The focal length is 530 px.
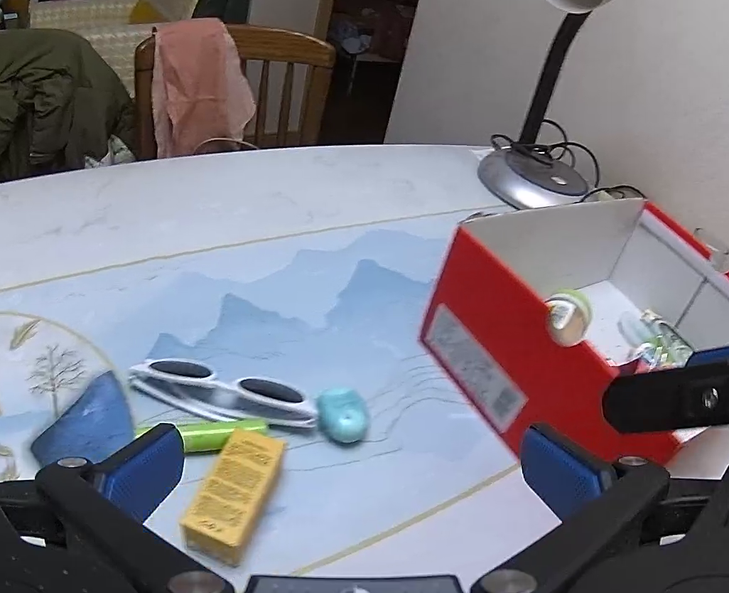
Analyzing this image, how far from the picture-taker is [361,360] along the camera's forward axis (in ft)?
1.298

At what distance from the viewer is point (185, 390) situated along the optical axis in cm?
33.4

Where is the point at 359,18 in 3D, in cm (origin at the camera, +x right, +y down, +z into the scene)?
(-2.5, -192.2, 333.4)

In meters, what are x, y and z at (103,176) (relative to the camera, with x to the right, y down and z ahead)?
(-0.283, -0.131, 0.520)

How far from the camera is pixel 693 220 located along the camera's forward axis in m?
0.714

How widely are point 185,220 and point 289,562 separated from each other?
33.8cm

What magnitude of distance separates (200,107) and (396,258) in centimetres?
76.3

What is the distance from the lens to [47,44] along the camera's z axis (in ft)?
2.943

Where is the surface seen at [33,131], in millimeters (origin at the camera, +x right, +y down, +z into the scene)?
(-744, -373, 992)

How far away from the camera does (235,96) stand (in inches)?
43.31

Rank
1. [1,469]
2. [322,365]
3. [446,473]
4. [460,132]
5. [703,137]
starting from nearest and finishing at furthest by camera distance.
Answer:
[1,469]
[446,473]
[322,365]
[703,137]
[460,132]

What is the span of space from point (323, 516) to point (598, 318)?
0.349m

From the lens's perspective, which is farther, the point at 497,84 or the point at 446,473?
the point at 497,84

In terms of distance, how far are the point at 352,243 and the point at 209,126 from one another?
74.2 cm

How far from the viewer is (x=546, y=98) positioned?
2.179 ft

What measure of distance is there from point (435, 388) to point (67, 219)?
0.372 metres

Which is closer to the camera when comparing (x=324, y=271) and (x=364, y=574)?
(x=364, y=574)

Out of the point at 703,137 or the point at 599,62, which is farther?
the point at 599,62

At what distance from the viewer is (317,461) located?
1.052 ft

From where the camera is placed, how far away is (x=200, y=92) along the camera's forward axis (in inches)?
40.90

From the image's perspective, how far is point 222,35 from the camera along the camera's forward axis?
1.000 metres

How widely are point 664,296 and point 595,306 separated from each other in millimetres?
80

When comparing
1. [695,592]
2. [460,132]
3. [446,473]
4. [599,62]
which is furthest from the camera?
[460,132]
